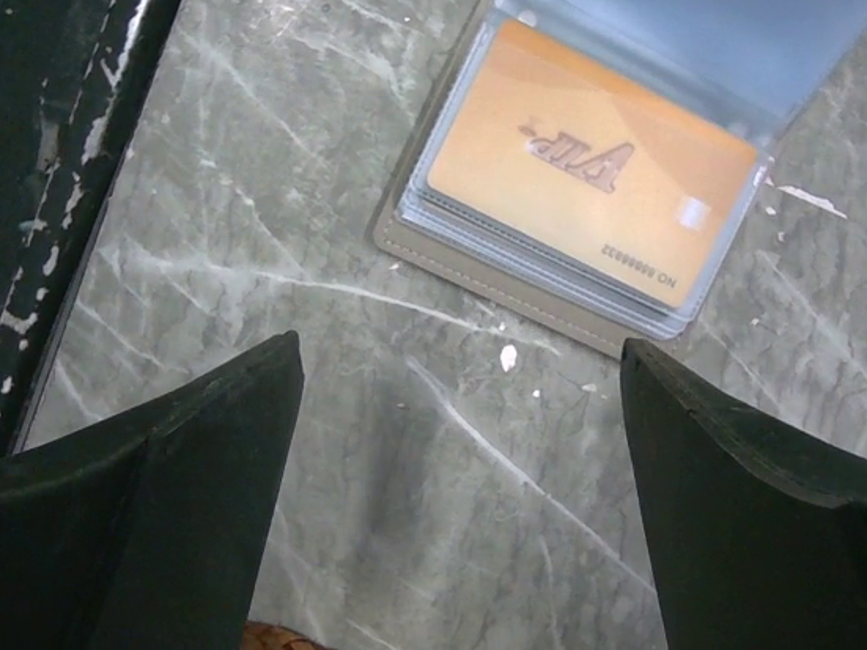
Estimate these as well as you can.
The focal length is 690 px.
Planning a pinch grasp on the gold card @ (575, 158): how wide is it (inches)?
2.1 in
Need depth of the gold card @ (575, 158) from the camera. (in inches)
7.9 in
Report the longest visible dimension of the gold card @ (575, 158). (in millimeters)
87 mm
